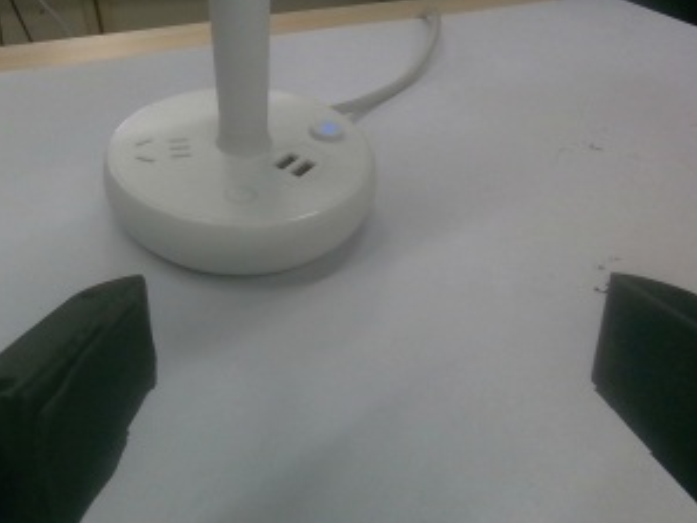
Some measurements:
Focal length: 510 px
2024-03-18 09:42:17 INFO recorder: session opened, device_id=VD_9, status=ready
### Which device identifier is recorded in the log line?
VD_9

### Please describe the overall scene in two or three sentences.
A round device with an upright post, power sockets, two USB ports and an illuminated button stands towards the upper left, with a cable trailing behind it. Two dark gripper fingers extend into view from the left and right edges. The area between the fingers is empty.

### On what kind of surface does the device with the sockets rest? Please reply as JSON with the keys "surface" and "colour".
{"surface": "flat tabletop", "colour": "white"}

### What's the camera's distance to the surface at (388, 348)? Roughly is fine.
approximately 19 cm

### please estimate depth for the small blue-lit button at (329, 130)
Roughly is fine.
approximately 24 cm

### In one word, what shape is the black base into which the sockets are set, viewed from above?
White

